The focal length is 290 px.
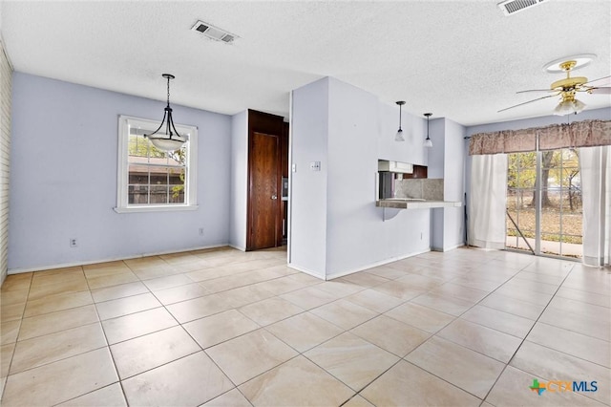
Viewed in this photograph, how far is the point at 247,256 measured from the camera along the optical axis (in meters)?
4.91

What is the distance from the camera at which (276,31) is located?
2629mm

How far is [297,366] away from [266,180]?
4.06 metres

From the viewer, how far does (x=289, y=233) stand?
4297 mm

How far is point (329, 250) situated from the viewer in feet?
12.3

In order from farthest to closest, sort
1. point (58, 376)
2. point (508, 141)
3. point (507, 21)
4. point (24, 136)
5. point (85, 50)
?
point (508, 141) > point (24, 136) > point (85, 50) > point (507, 21) > point (58, 376)

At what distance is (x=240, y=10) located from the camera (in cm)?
233

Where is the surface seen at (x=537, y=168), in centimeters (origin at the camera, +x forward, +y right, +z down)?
(541, 440, -66)

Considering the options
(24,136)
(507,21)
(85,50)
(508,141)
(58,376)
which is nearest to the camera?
(58,376)

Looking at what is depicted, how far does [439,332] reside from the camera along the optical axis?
2367mm

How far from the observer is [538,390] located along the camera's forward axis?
1.69 metres

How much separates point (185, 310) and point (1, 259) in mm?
2421

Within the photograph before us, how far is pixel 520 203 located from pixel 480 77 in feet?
10.8

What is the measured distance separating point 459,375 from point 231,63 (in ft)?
11.9

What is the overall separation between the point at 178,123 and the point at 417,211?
4.65 m

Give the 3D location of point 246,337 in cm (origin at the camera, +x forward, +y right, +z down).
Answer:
(224, -46, 105)

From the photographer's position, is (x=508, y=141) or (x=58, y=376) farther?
(x=508, y=141)

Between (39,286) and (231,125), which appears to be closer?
(39,286)

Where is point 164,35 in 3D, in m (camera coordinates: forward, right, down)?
(2.76, -1.36, -1.62)

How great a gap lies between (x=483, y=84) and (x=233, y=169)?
436cm

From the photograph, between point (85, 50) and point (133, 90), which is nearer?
point (85, 50)

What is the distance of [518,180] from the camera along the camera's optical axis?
5656mm

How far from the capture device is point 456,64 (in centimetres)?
326
